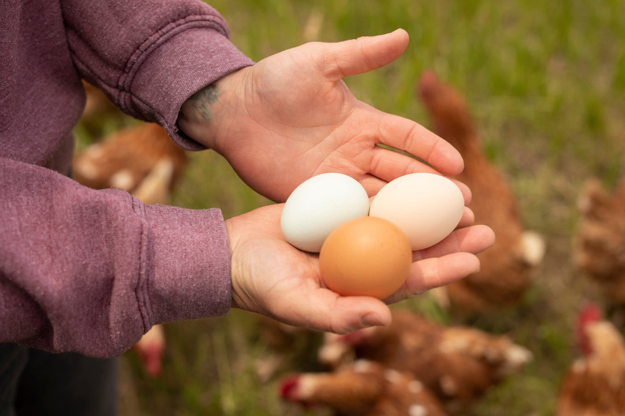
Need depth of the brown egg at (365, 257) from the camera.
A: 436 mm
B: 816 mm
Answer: A: 436 mm
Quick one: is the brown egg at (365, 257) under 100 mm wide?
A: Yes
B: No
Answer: A: Yes
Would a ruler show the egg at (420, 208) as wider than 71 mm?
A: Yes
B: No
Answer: B: No
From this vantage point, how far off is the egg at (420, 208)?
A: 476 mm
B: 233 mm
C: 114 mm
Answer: A: 476 mm
